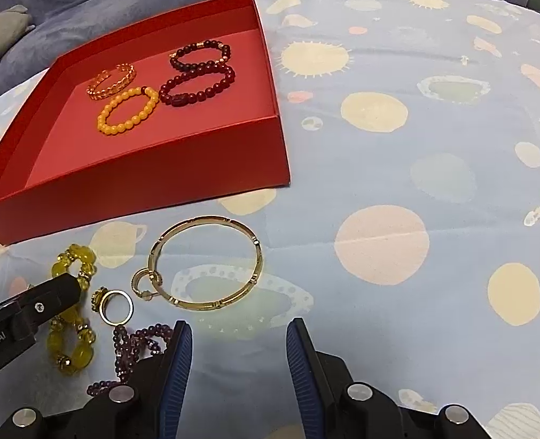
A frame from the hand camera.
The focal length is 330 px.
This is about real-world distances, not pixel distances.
Q: how far is it the spot at (308, 83) to the spot at (449, 85)
A: About 11.6cm
Q: Depth to the spot at (308, 83), please.
A: About 24.6cm
Q: Please estimate how far the spot at (346, 356) lies from the spot at (254, 173).
A: About 10.4cm
